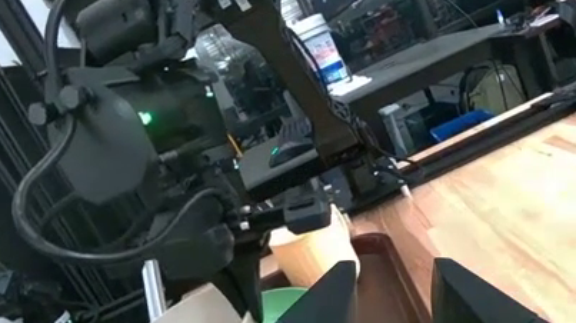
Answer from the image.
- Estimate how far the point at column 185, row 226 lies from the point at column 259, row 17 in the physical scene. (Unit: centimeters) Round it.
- about 35 centimeters
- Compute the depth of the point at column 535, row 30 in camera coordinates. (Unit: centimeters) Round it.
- about 248 centimeters
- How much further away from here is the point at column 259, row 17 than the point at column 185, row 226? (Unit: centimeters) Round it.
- about 27 centimeters
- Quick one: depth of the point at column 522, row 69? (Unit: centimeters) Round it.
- about 281 centimeters
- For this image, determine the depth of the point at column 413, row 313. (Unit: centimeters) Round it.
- about 42 centimeters
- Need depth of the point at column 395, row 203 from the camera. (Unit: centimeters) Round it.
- about 75 centimeters
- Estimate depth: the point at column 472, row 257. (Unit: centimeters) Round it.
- about 47 centimeters
